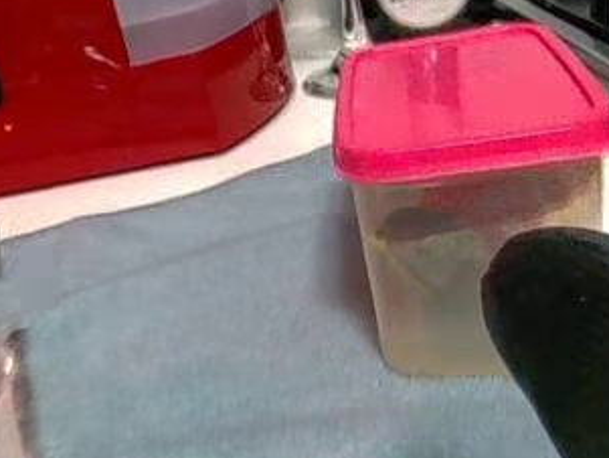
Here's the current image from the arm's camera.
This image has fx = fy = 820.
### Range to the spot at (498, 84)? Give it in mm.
Maybe 221mm.

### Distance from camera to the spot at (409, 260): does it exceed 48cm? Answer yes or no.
no

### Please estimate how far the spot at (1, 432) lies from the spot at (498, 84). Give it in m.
Best guess: 0.158m.

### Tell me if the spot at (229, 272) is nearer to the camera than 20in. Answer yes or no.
yes

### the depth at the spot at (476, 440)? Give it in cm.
19.9cm.

